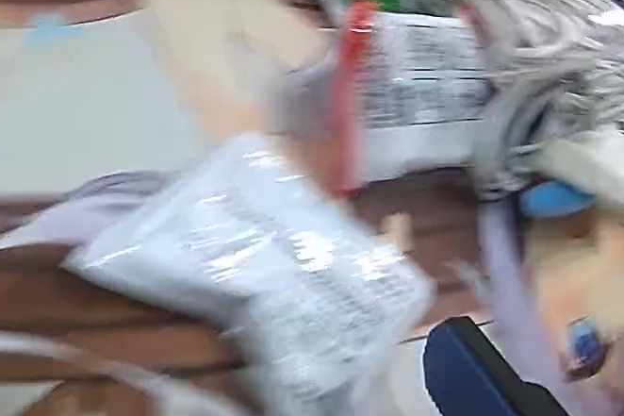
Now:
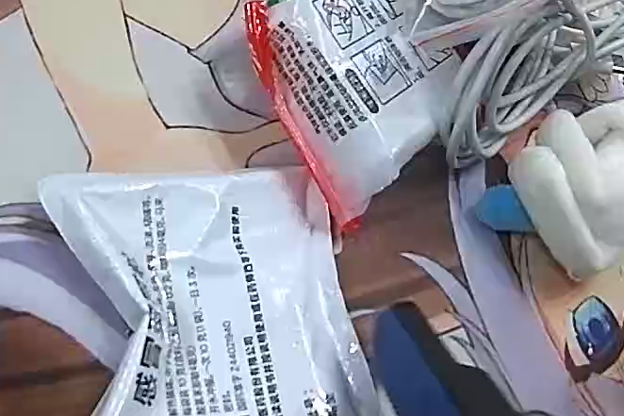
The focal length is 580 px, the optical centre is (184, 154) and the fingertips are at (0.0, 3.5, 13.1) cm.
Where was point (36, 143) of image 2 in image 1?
[158, 127]
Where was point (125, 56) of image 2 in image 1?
[235, 67]
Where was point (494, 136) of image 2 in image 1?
[516, 176]
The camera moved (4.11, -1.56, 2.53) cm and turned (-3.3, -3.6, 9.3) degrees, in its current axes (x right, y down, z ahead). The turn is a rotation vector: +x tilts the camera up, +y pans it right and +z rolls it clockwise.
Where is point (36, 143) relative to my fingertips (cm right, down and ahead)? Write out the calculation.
Same point in image 1: (158, 127)
Lens distortion: small
With the camera's turn undone = (158, 127) rotated by (3.3, 3.6, -9.3) degrees = (188, 95)
Shift in x = 188 − 36 = 152 px
Pixels from centre = 188 − 184 = 4 px
Depth = (focal length × move right − pixels from centre × move ahead) / shift = (580 × 4.11 − 4 × 2.53) / 152 = (2383.8 − 10.12) / 152 = 2373.68 / 152 = 15.6 cm
Right of the camera = (x − centre x) × depth / focal length = (36 − 184) × 15.6 / 580 = -4.0 cm
Down from the camera = (y − centre y) × depth / focal length = (143 − 154) × 15.6 / 580 = -0.3 cm
Offset = (right, down, depth) − fingertips = (-4.0, -0.3, 15.6) − (0.0, 3.5, 13.1) = (-4.0, -3.8, 2.5) cm
Would the fingertips close on that exact spot? no
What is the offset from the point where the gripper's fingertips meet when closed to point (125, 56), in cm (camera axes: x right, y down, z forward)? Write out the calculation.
Same point in image 1: (235, 67)
Lens distortion: small
With the camera's turn undone = (235, 67) rotated by (3.3, 3.6, -9.3) degrees = (255, 22)
Shift in x = 255 − 125 = 130 px
Pixels from centre = 255 − 184 = 71 px
Depth = (focal length × move right − pixels from centre × move ahead) / shift = (580 × 4.11 − 71 × 2.53) / 130 = (2383.8 − 179.63) / 130 = 2204.17 / 130 = 17.0 cm
Right of the camera = (x − centre x) × depth / focal length = (125 − 184) × 17.0 / 580 = -1.7 cm
Down from the camera = (y − centre y) × depth / focal length = (56 − 154) × 17.0 / 580 = -2.9 cm
Offset = (right, down, depth) − fingertips = (-1.7, -2.9, 17.0) − (0.0, 3.5, 13.1) = (-1.7, -6.4, 3.9) cm
Would the fingertips close on that exact spot? no
